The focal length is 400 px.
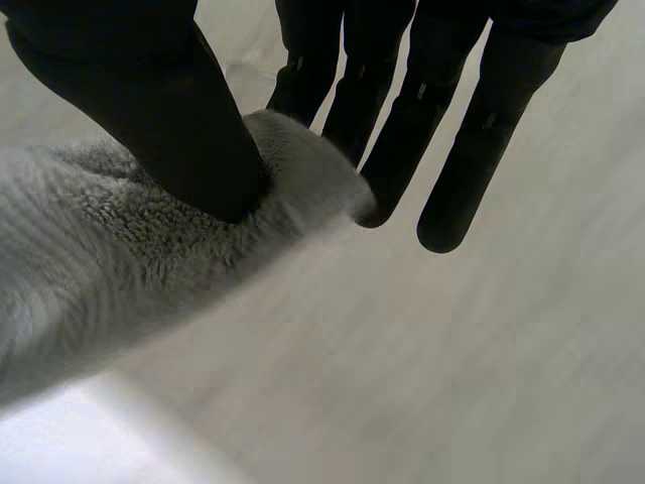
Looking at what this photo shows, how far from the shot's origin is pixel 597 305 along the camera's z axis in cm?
43.8

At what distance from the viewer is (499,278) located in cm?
45.2

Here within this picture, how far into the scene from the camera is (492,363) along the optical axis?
44.1cm

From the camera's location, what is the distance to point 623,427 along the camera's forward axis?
422 mm

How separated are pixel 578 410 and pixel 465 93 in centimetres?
38.2

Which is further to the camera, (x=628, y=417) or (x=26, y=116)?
(x=26, y=116)

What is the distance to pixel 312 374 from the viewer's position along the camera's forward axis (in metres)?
0.460

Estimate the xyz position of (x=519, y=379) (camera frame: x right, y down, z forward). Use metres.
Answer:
(0.222, 0.156, 0.436)

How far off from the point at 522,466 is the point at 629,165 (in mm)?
358

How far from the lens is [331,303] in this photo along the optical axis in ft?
1.532

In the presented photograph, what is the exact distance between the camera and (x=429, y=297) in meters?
0.456

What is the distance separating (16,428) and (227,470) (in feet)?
0.715

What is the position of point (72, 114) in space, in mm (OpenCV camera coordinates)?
(-330, -166, 526)

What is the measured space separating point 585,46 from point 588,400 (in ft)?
1.345

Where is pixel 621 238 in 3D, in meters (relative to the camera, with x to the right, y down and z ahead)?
(0.342, 0.000, 0.445)

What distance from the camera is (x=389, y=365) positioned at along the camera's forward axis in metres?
0.453

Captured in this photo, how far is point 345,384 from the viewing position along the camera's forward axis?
45.5cm

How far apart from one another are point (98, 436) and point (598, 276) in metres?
0.576

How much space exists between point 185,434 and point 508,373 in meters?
0.377
